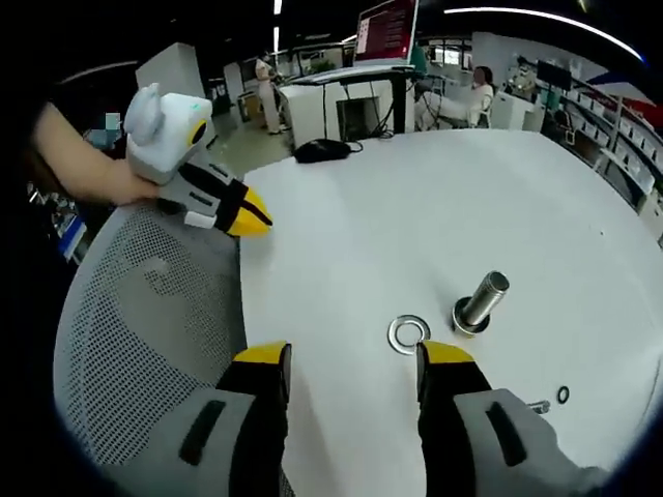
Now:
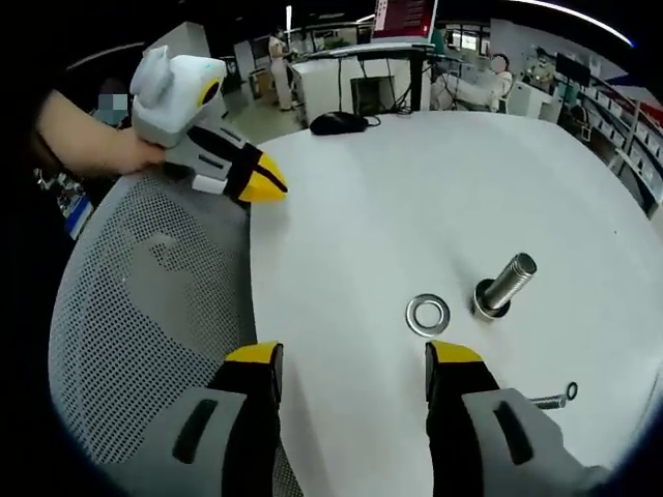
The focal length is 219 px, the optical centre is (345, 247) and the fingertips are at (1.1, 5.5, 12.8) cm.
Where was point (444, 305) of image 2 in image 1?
[425, 325]
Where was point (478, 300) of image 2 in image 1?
[456, 318]
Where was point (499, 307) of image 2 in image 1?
[479, 322]
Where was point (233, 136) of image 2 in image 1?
[221, 172]
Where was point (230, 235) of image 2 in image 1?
[221, 265]
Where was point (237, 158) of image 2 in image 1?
[225, 195]
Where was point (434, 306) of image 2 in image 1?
[414, 326]
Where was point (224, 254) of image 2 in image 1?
[215, 281]
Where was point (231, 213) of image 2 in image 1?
[221, 244]
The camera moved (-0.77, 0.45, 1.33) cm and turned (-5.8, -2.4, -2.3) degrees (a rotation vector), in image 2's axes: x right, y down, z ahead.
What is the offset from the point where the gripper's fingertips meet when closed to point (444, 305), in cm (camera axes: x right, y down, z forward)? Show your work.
In image 1: (425, 325)
Lens distortion: too large to triangulate
Estimated depth ≈ 16.2 cm
Right of the camera ≈ 8.1 cm
Down from the camera ≈ 4.8 cm
From the fingertips = (right, down, depth) - fingertips = (8.1, 4.8, 16.2) - (1.1, 5.5, 12.8) = (7.0, -0.7, 3.4) cm
Is that point where the fingertips would close? no
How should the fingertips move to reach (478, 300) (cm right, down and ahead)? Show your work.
In image 1: (456, 318)
Lens distortion: too large to triangulate
Estimated depth ≈ 14.6 cm
Right of the camera ≈ 10.4 cm
Down from the camera ≈ 4.2 cm
From the fingertips = (right, down, depth) - fingertips = (10.4, 4.2, 14.6) - (1.1, 5.5, 12.8) = (9.3, -1.3, 1.8) cm
Is that point where the fingertips would close? no
